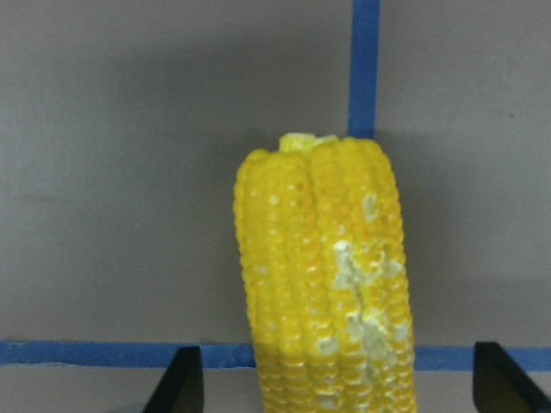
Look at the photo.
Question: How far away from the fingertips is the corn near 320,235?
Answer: 5.3 cm

